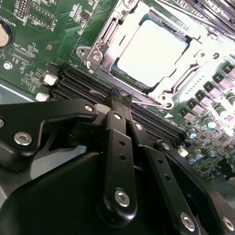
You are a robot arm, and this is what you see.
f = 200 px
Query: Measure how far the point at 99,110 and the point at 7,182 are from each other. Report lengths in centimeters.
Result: ~7.5 cm
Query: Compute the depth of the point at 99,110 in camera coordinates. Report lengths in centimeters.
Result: ~12.8 cm
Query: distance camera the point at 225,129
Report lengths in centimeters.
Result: ~20.6 cm
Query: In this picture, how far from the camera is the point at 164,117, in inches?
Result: ~7.8 in
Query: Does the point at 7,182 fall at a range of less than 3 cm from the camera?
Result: no
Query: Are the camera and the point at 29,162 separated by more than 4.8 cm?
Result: yes
